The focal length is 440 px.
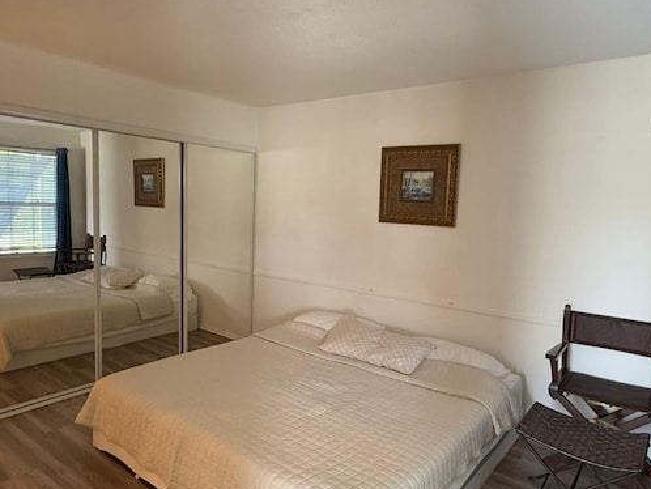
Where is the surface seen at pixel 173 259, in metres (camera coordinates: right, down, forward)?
(-1.37, 0.14, 3.92)

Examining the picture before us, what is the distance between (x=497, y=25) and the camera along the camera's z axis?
225cm

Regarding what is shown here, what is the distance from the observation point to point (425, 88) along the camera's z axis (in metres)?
3.39

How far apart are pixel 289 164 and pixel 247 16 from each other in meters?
2.09

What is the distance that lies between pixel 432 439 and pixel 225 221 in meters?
2.95

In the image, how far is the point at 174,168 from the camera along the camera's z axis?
12.6 feet

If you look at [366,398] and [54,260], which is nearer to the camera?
[366,398]

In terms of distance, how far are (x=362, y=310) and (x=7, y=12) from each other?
120 inches

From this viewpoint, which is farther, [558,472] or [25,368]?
[25,368]

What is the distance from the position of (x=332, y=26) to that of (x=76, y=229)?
2.36m

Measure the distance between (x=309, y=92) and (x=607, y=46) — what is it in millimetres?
2103

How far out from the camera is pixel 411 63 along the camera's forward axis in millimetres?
2887

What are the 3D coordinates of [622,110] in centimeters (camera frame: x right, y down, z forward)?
(174, -78, 266)

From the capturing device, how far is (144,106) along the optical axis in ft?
11.5

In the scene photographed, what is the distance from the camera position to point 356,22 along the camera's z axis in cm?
227

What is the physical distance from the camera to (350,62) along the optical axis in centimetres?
290

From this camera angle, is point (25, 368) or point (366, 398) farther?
point (25, 368)

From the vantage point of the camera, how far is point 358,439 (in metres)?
2.03

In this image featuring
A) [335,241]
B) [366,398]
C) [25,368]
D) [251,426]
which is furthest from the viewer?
[335,241]

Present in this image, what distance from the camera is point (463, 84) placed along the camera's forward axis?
3.22m

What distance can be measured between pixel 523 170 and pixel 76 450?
10.9 ft

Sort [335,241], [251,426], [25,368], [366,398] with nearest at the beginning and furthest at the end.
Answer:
[251,426]
[366,398]
[25,368]
[335,241]

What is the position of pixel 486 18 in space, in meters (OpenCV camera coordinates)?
(0.77, -1.08, 2.18)
